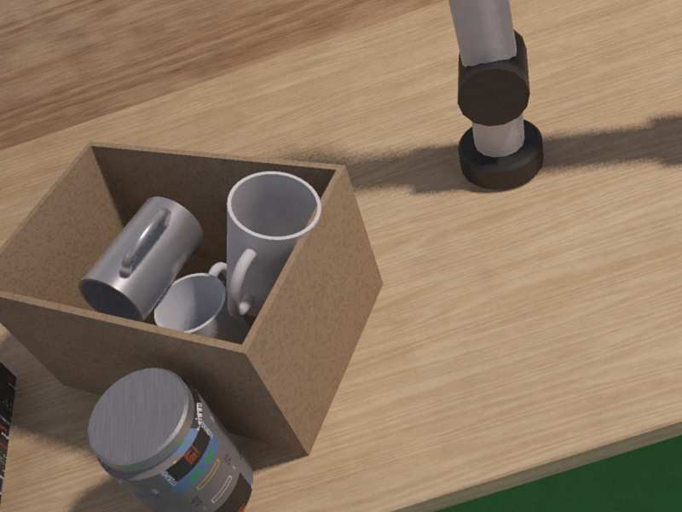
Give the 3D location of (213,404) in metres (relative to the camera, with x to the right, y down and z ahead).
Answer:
(-0.113, 0.131, 0.633)

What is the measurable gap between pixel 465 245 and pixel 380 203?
12.3cm

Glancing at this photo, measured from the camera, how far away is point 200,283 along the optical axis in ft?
2.310

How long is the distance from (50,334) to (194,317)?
0.140 meters

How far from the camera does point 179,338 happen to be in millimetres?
546

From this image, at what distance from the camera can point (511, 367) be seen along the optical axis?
2.143ft

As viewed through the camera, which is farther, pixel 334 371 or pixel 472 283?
pixel 472 283

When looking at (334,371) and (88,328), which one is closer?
(88,328)

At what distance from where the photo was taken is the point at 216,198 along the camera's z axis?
28.98 inches

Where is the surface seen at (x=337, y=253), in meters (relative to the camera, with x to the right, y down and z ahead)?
(-0.003, -0.002, 0.639)

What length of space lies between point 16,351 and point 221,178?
0.335 m

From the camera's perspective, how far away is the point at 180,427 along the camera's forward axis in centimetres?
52.4

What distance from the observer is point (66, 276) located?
744 millimetres

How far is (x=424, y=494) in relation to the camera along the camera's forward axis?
1.955ft

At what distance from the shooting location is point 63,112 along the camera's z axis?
108.8cm

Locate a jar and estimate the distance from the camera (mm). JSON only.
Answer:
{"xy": [168, 445], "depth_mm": 518}

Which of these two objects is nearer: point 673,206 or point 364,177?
point 673,206

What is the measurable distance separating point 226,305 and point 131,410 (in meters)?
0.153
